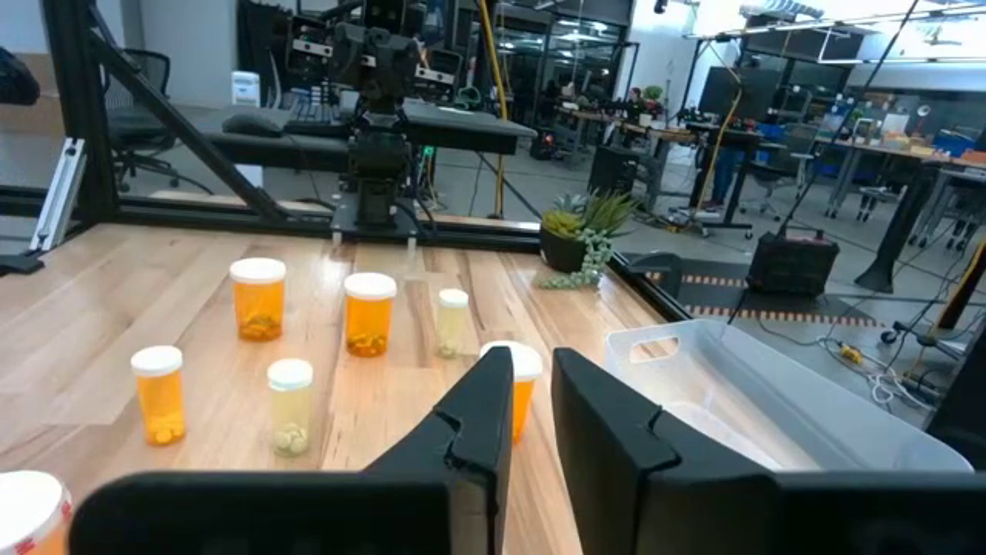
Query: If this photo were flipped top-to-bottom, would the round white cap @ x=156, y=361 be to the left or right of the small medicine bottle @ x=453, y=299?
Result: left
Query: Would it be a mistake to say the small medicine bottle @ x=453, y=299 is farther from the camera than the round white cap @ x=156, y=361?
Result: no
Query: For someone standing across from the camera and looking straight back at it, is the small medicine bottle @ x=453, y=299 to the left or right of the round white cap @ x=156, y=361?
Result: left
